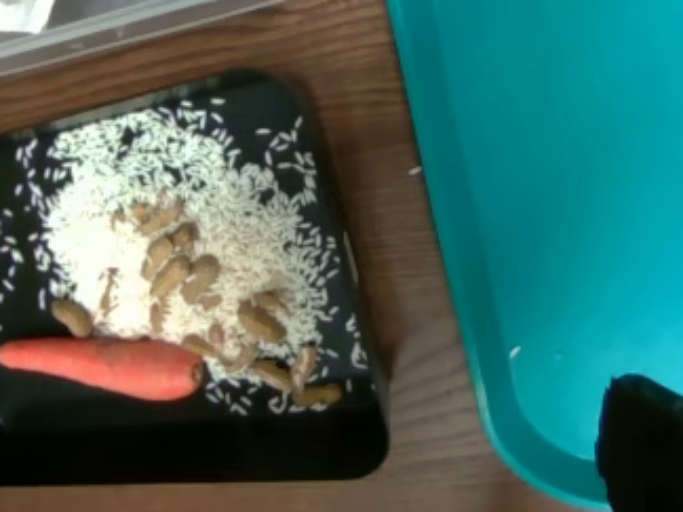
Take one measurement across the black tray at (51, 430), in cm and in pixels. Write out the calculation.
Actual span ≈ 19.4 cm
Edges: (67, 118), (157, 480)
Apparent span = √((157 − 67)² + (480 − 118)²) = 373 px
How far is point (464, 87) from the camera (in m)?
0.282
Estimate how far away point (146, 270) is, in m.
0.337
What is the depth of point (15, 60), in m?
0.352
